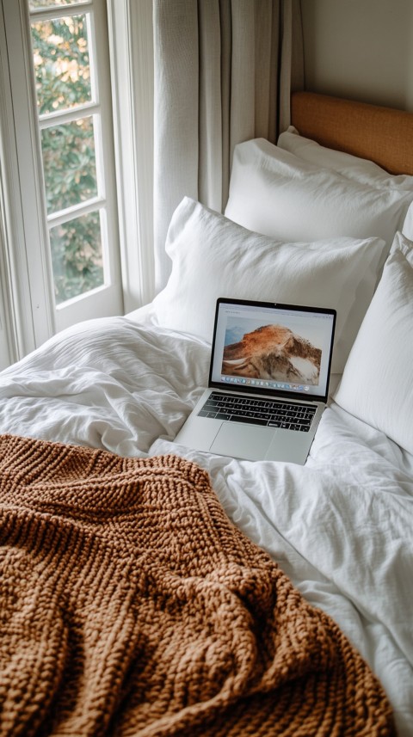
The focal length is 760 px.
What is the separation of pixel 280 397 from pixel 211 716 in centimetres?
91

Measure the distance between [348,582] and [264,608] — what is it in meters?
0.15

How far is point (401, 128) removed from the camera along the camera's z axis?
6.86 ft

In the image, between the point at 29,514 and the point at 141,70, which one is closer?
the point at 29,514

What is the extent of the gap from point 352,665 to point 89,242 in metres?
1.84

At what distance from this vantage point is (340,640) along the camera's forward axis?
3.46 ft

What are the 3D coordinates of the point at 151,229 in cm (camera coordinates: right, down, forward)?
(-18, -47, 257)

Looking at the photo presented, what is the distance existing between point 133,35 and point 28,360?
43.6 inches

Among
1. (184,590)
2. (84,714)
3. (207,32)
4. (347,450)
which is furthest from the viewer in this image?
(207,32)

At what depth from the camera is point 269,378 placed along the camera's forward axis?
5.76ft

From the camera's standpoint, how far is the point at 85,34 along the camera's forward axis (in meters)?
2.32

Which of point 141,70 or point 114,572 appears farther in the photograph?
point 141,70

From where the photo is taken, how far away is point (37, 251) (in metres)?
2.27

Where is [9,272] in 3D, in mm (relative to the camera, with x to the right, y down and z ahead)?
(-572, -279, 2209)

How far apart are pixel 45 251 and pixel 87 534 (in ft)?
4.15

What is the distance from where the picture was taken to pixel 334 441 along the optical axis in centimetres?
153

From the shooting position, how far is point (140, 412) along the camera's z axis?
5.32 ft

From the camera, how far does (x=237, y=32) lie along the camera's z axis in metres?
2.25

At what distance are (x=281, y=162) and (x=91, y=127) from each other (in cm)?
67

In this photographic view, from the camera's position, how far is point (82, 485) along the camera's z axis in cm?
134

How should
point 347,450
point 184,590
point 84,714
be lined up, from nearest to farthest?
point 84,714 < point 184,590 < point 347,450

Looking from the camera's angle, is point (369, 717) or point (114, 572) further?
point (114, 572)

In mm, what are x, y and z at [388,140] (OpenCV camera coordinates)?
(508, -636, 2129)
